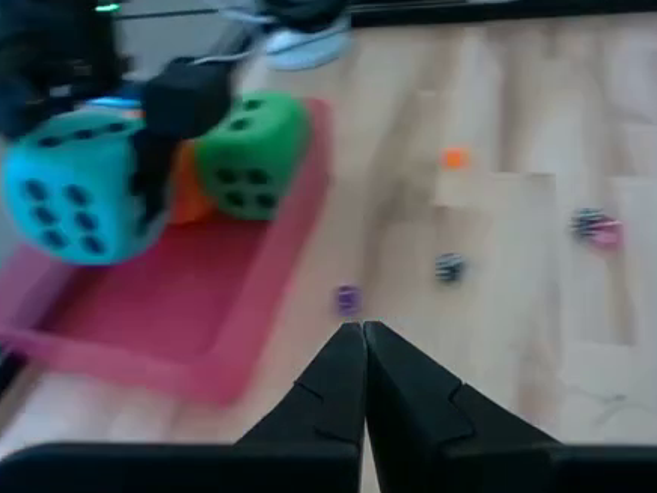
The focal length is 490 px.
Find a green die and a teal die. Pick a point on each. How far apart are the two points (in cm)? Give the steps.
Green die: pixel (249, 151), depth ≈ 35.9 cm
Teal die: pixel (76, 207), depth ≈ 30.4 cm
Difference across the image ≈ 11.1 cm
Depth difference = 35.9 − 30.4 = 5.5 cm
Total distance = √(difference across the image² + depth difference²) = √(11.1² + 5.5²) = 12.4 cm
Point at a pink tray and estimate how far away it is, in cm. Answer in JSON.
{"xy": [155, 323], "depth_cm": 36.1}
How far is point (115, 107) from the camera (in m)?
0.322
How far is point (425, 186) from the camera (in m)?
0.407
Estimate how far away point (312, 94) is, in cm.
53.5
